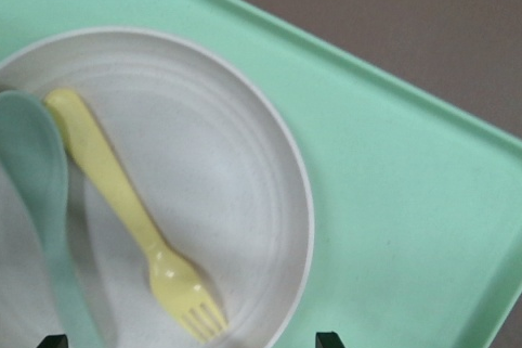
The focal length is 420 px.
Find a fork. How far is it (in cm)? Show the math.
Position in the image: (138, 220)
Edge pixels: (52, 92), (212, 340)
Apparent size = √((212 − 52)² + (340 − 92)²) = 295 px
Actual size ≈ 15.9 cm
Distance = focal length × actual size ÷ apparent size = 420 × 15.9 ÷ 295 = 22.6 cm
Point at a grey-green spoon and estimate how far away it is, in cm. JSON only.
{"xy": [47, 214], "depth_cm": 21.7}
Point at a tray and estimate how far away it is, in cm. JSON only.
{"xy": [393, 200], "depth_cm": 22.9}
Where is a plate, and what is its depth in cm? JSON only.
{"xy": [197, 147], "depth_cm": 22.8}
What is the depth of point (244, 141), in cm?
22.8
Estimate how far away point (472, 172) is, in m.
0.23
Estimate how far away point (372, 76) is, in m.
0.22
